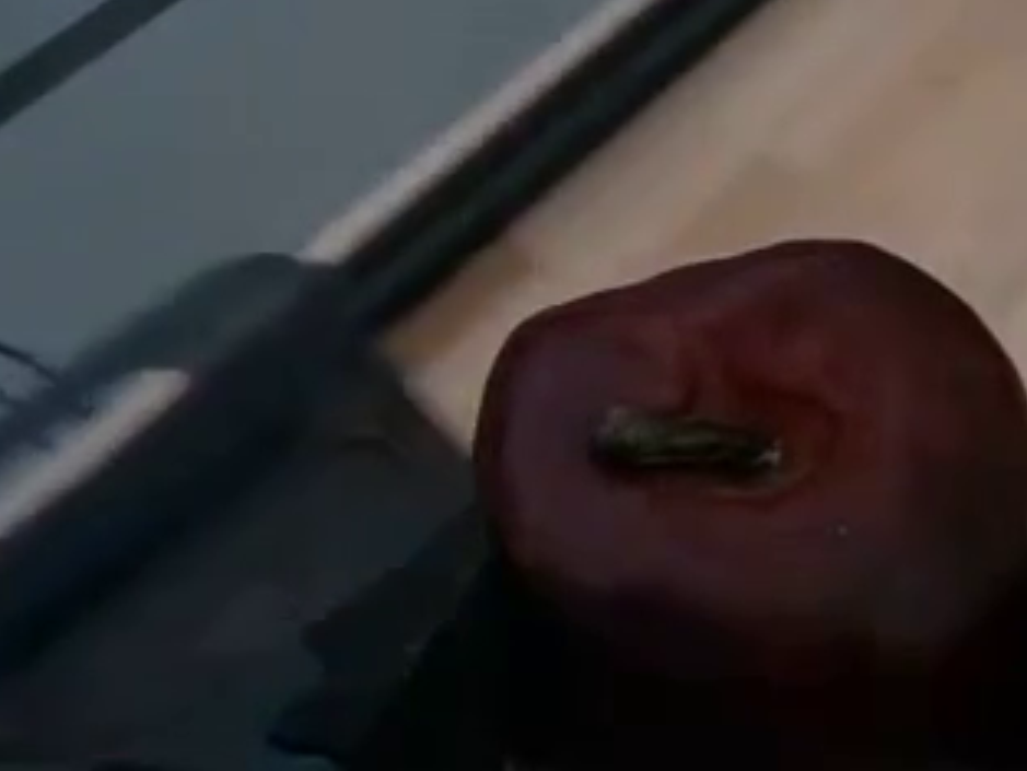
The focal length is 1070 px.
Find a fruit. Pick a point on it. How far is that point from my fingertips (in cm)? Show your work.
Where the fingertips would meet: pixel (773, 566), depth ≈ 11.0 cm
Fruit: pixel (756, 437), depth ≈ 9.3 cm
Ahead = object depth - fingertip depth = 9.3 - 11.0 = -1.7 cm
Right of the fingertips ≈ -0.3 cm
Down from the fingertips ≈ -1.4 cm
Distance = sqrt(ahead^2 + right^2 + down^2) = sqrt((-1.7)^2 + (-0.3)^2 + (-1.4)^2) = 2.2 cm
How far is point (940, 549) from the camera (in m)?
0.089
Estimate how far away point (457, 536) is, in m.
0.096
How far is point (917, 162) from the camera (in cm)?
33.9
